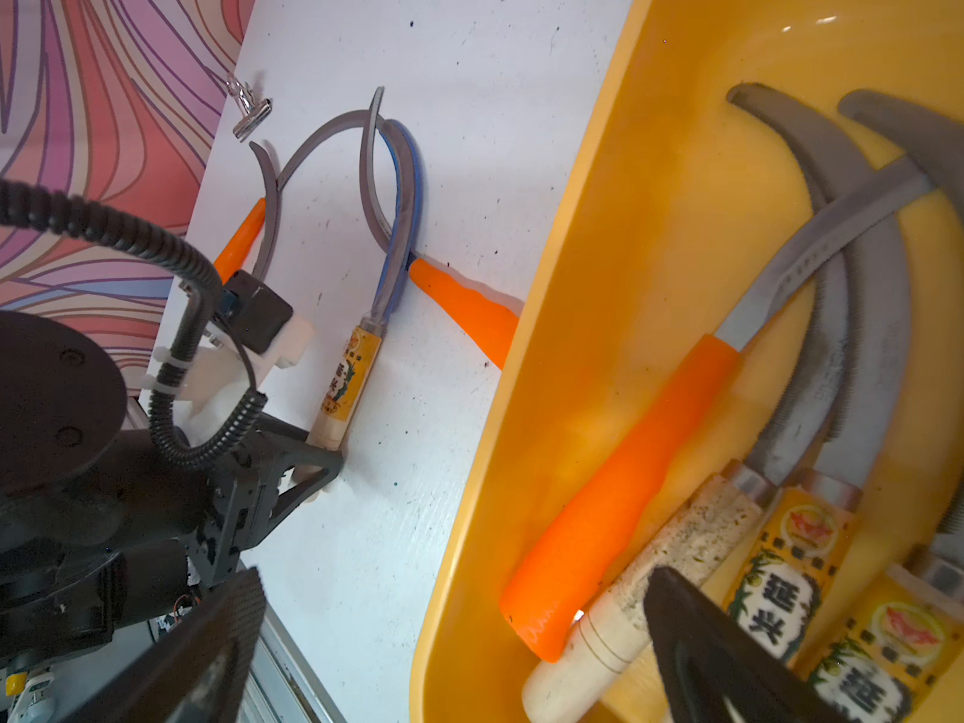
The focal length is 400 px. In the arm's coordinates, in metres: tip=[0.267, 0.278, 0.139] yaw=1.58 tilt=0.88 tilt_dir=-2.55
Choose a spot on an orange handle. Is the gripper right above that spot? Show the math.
Orange handle: at (618, 501)
Going straight down, the gripper lands at: (586, 535)
Offset right in the image ≈ 0.013 m
Offset up in the image ≈ 0.014 m
Image right, in the arm's axes = (cos(yaw), sin(yaw)) = (cos(1.58), sin(1.58)) = (-0.009, 1.000)
Image up, in the arm's axes = (-sin(yaw), cos(yaw)) = (-1.000, -0.009)
Move = offset right × image right + offset up × image up = 0.013 × (-0.009, 1.000) + 0.014 × (-1.000, -0.009) = (-0.014, 0.013) m
Goal = tip + move = (0.267, 0.278) + (-0.014, 0.013) = (0.253, 0.291) m
Length of the move = √((-0.014)² + 0.013²) = 0.019 m
Lined up (within 0.02 m)? 0.019 < 0.02, so yes
